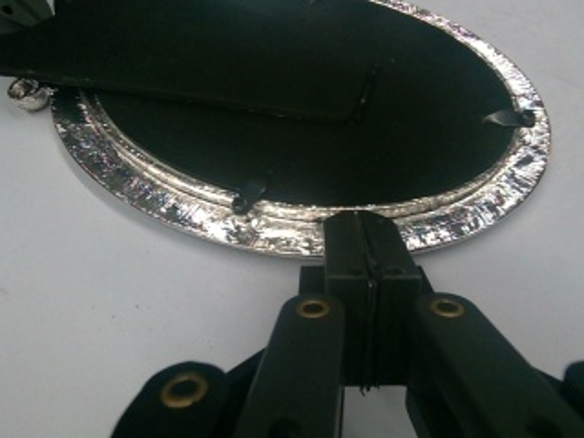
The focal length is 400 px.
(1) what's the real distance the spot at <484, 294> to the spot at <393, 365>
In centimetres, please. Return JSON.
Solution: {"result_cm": 4.9}
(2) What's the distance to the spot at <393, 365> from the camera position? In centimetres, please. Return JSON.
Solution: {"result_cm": 7.2}
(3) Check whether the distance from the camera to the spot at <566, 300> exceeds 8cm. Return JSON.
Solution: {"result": true}
